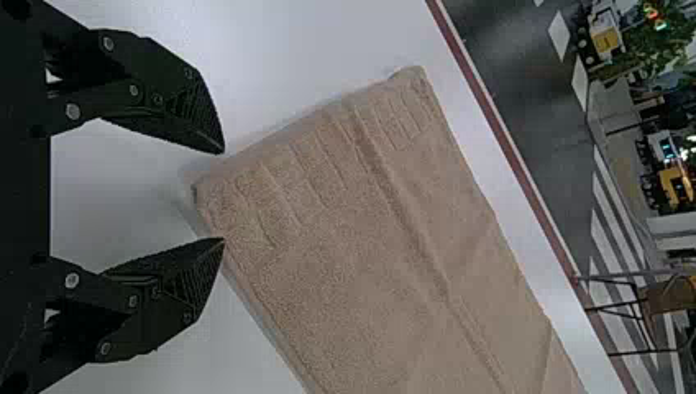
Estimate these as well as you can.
I want to know how far the towel @ (353, 222) is from the camera.
Approximately 0.29 m
I want to know how far the spot at pixel (595, 327) is from the camera.
Approximately 3.24 m
I want to know how far the spot at pixel (457, 27) is from the camera.
Approximately 2.86 m
I want to know how far the spot at pixel (435, 250) is from the camera.
Approximately 0.36 m
I want to know how far the spot at pixel (273, 373) is from the camera.
Approximately 0.23 m
I want to know how far the spot at pixel (547, 86) is from the camera.
Approximately 4.60 m
Give me the depth of the spot at pixel (542, 54).
Approximately 4.89 m
Say the depth of the spot at pixel (448, 266).
Approximately 0.37 m
